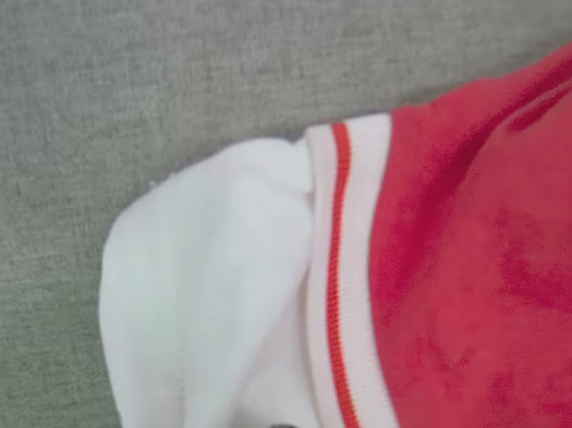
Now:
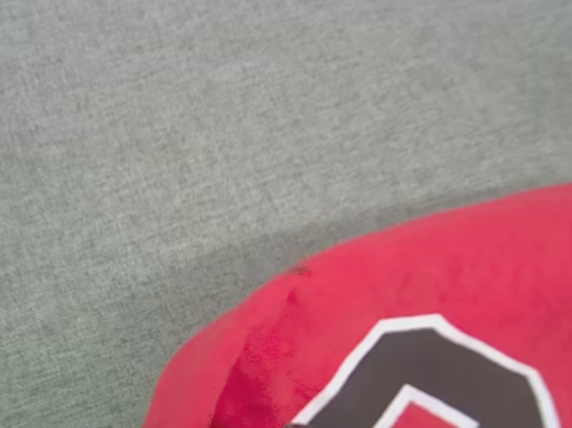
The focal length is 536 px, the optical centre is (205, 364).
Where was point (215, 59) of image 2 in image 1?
out of view
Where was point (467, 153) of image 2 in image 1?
out of view
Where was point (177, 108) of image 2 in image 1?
out of view
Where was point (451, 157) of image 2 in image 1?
out of view
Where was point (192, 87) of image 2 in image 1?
out of view
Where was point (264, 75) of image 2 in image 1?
out of view
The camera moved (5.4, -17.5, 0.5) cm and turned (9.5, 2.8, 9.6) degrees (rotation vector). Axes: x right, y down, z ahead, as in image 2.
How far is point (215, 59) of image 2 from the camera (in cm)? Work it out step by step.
Match in image 1: out of view, so can't triangulate
Depth by eye: about 19.6 cm
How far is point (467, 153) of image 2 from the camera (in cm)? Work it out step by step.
Match in image 1: out of view, so can't triangulate
Depth by eye: about 18.0 cm
